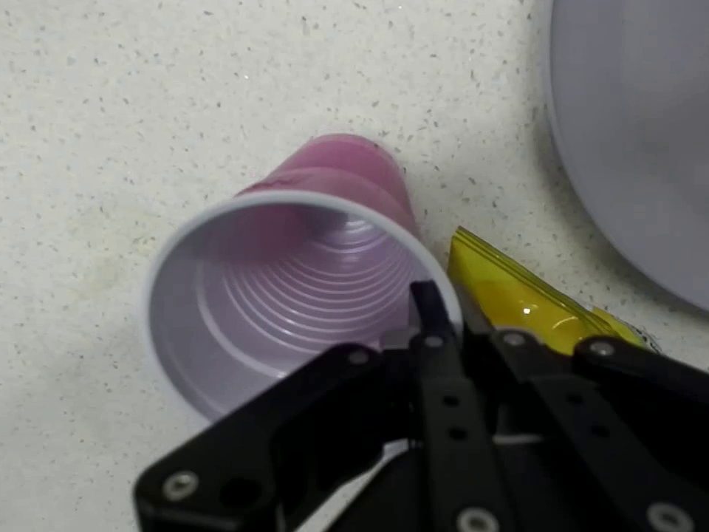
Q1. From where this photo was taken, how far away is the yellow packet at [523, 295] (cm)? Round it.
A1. Approx. 23cm

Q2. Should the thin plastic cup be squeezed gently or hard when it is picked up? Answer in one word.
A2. Gently

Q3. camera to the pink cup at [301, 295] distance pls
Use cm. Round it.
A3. Approx. 22cm

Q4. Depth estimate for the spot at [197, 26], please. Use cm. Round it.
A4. Approx. 23cm

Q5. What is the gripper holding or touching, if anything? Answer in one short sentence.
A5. The gripper has the rim of the pink cup at its fingers.

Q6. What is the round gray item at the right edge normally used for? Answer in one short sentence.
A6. It looks like a plate, which is normally used for serving food.

